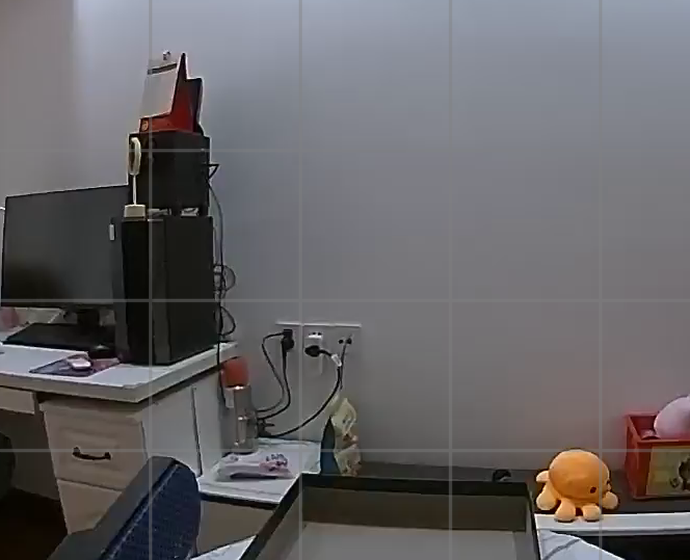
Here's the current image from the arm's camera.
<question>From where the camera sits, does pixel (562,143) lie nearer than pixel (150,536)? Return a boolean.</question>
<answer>False</answer>
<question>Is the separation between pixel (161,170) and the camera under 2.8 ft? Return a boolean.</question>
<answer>False</answer>
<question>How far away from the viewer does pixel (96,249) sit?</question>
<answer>5.9 ft</answer>
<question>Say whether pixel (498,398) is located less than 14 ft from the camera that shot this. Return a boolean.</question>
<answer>True</answer>
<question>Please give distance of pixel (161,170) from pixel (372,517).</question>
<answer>3.7 ft</answer>
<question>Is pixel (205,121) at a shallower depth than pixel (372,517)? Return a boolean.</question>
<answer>False</answer>
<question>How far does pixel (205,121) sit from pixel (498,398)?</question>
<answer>3.8 ft</answer>
